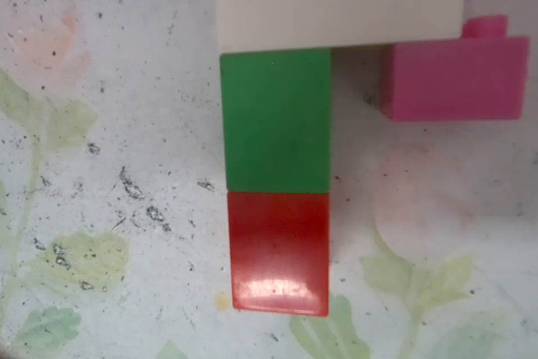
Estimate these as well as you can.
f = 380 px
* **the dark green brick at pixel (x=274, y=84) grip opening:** 3cm
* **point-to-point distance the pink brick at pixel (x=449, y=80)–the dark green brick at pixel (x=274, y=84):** 5cm
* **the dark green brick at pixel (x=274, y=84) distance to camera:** 11cm
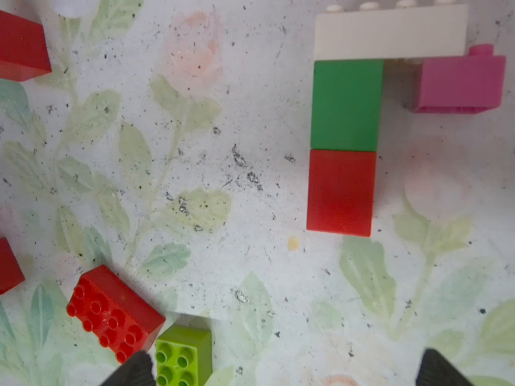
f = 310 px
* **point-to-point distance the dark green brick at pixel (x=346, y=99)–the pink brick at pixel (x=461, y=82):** 5cm
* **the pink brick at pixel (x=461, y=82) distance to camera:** 13cm
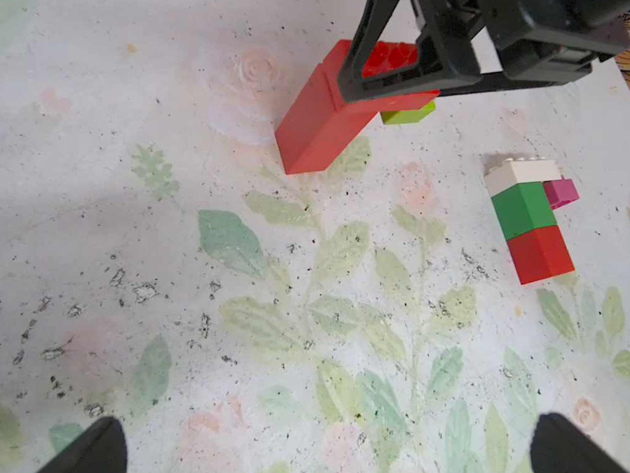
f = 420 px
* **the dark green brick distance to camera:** 36cm
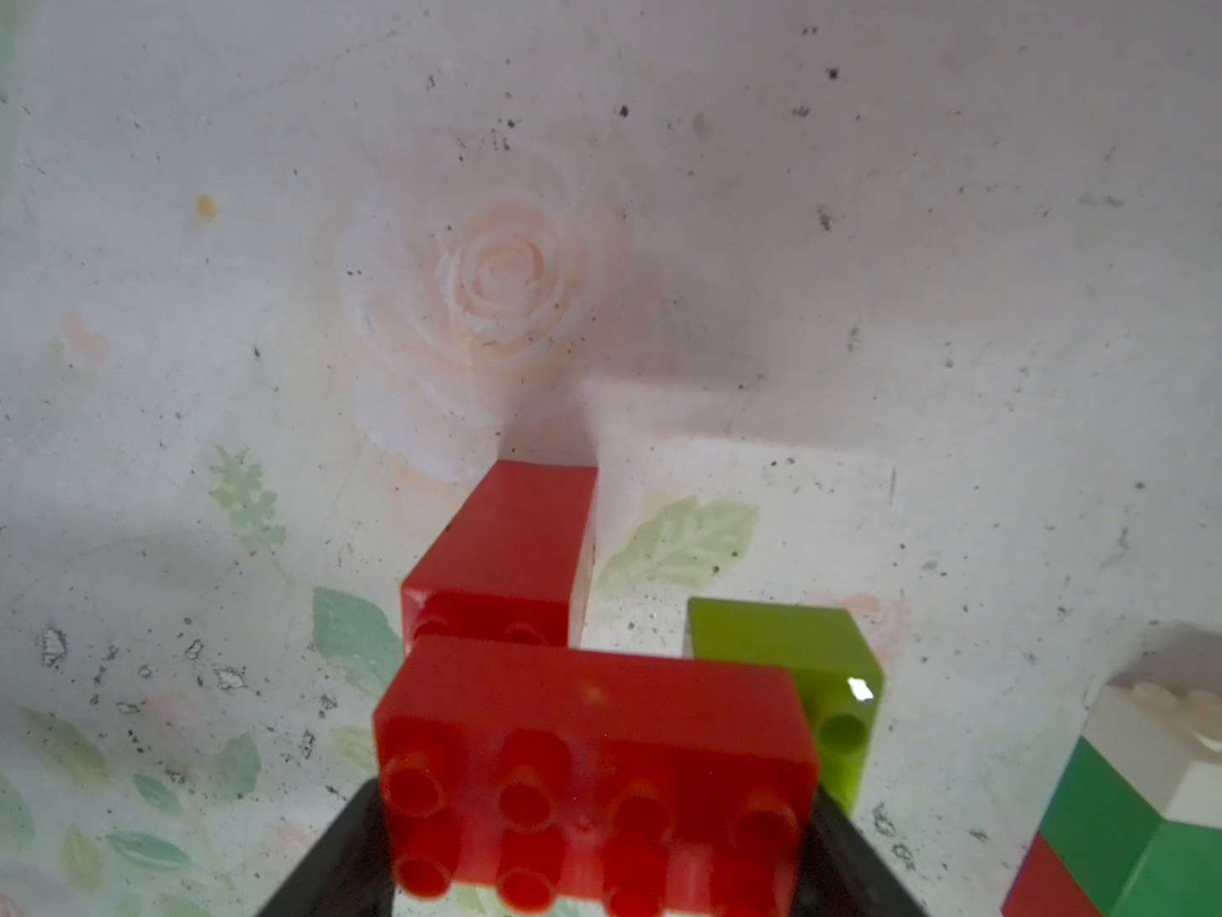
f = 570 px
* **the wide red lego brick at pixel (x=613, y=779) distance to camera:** 8cm
